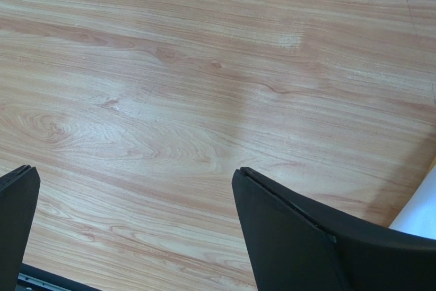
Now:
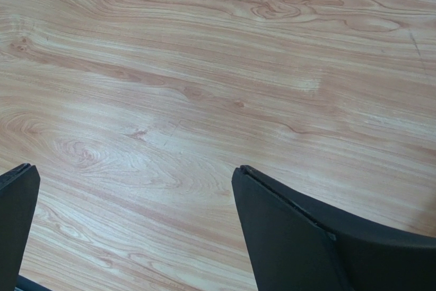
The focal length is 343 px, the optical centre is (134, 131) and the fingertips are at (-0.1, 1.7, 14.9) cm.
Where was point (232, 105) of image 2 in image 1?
[209, 66]
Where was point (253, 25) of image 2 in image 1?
out of view
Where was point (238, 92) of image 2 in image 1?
[215, 52]
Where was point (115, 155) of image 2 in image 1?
[87, 127]
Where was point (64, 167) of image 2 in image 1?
[34, 143]
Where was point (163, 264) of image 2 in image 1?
[146, 234]
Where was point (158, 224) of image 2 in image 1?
[138, 196]
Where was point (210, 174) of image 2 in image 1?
[189, 142]
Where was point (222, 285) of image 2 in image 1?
[206, 250]
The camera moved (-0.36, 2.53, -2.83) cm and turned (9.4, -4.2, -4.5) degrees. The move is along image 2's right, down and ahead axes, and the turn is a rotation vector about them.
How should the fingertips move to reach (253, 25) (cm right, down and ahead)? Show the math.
Same point in image 1: out of view, so can't triangulate
Depth ≈ 34.7 cm
Right of the camera = (x - centre x) * depth / focal length = (253 - 134) * 34.7 / 343 = 12.0 cm
Down from the camera = (y - centre y) * depth / focal length = (25 - 131) * 34.7 / 343 = -10.7 cm
Offset = (right, down, depth) - fingertips = (12.0, -10.7, 34.7) - (-0.1, 1.7, 14.9) = (12.1, -12.4, 19.8) cm
Is that point where the fingertips would close? no
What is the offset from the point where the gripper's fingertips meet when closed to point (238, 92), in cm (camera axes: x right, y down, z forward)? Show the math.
Same point in image 1: (215, 52)
Lens distortion: small
Corrected for the turn = (215, 52) rotated by (-9.4, 4.2, 4.5) degrees = (244, 116)
Disparity in y = 116 - 92 = 24 px
Pixels from centre = 116 - 131 = -15 px
Depth = (focal length * move down - pixels from centre * move ahead) / disparity = (343 * 2.53 - (-15) * (-2.83)) / 24 = (867.79 - 42.45) / 24 = 825.34 / 24 = 34.4 cm
Right of the camera = (x - centre x) * depth / focal length = (238 - 134) * 34.4 / 343 = 10.4 cm
Down from the camera = (y - centre y) * depth / focal length = (92 - 131) * 34.4 / 343 = -3.9 cm
Offset = (right, down, depth) - fingertips = (10.4, -3.9, 34.4) - (-0.1, 1.7, 14.9) = (10.5, -5.6, 19.5) cm
Is that point where the fingertips would close? no
